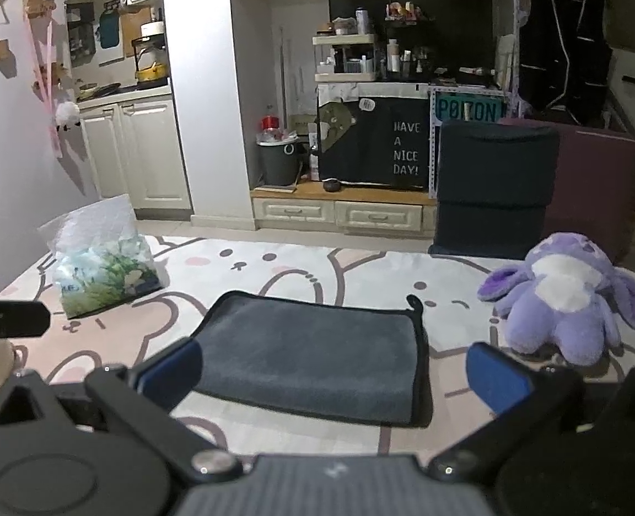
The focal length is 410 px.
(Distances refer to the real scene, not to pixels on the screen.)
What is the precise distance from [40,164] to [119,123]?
157.3 centimetres

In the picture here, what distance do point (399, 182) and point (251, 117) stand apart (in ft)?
3.063

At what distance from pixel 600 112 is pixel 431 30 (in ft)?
3.276

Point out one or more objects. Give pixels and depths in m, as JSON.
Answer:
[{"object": "grey towel", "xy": [313, 360], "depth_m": 0.475}]

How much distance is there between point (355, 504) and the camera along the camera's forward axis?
0.159 feet

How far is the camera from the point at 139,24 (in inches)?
94.81

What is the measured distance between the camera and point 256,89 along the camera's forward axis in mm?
2279

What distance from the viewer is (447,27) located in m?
1.999

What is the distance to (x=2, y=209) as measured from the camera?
0.911 m

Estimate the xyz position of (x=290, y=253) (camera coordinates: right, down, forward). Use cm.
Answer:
(-4.7, -0.7, 71.9)

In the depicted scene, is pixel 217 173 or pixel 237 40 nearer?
pixel 237 40

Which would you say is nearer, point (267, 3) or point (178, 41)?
point (178, 41)

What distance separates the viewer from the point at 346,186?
91.16 inches

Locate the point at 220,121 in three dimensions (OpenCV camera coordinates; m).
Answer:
(-0.556, -0.776, 2.207)

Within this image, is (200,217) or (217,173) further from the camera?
(200,217)

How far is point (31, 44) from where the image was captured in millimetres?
864

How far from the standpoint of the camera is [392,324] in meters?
0.525

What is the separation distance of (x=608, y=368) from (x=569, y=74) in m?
1.703
